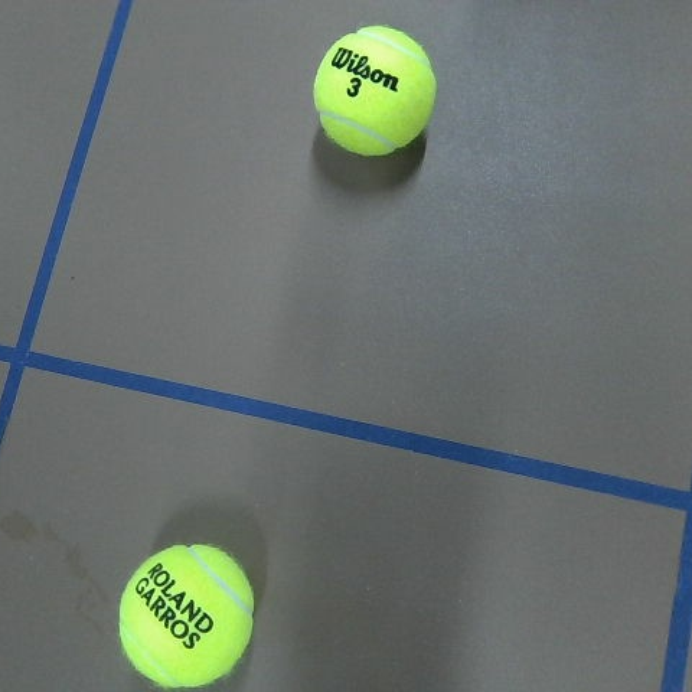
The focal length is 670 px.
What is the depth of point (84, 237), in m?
0.437
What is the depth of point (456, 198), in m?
0.397
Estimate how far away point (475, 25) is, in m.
0.415
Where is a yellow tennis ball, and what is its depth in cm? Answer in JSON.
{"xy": [186, 601], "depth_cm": 32.0}
